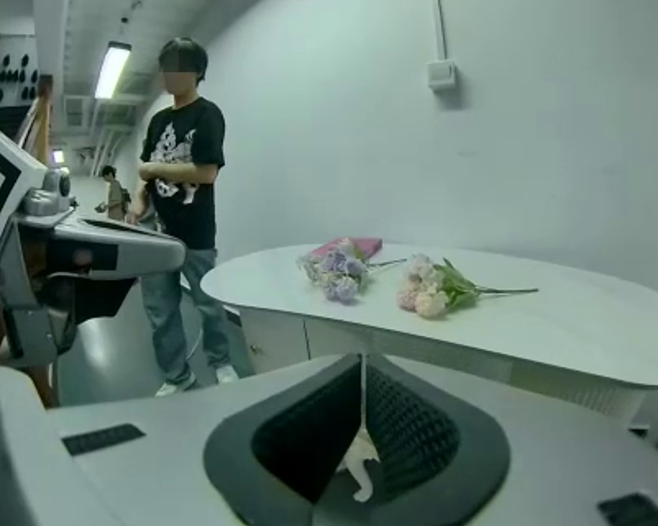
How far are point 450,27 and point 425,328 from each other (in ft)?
3.035

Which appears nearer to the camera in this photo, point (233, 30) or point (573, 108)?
point (573, 108)

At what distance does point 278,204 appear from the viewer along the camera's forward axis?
1.254 metres

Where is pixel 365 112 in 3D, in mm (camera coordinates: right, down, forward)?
(123, -567, 828)

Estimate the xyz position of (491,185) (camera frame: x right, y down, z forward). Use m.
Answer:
(0.485, -0.228, 0.626)

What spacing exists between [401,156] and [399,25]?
50.7 centimetres

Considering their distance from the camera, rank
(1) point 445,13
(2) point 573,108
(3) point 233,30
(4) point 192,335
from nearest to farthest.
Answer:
(2) point 573,108
(1) point 445,13
(3) point 233,30
(4) point 192,335

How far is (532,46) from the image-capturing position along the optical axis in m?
0.415

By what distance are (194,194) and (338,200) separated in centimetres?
64.2

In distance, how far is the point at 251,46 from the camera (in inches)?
44.76

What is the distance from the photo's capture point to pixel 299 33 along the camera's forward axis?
91.5cm

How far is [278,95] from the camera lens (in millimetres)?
1087

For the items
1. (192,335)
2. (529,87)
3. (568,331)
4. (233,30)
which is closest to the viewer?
(568,331)

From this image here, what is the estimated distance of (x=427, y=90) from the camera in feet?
2.180

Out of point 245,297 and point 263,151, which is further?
point 263,151

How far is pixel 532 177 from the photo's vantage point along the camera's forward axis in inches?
21.35

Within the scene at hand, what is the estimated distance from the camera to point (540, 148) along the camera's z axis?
1.653 ft

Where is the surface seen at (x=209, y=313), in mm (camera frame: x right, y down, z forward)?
(-613, 263, 1240)

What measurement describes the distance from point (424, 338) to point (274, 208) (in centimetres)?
110.3

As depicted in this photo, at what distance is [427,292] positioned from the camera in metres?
0.372

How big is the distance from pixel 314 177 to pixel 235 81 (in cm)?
93.1

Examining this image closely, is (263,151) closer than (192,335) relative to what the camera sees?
Yes

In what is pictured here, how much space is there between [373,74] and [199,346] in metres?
1.891
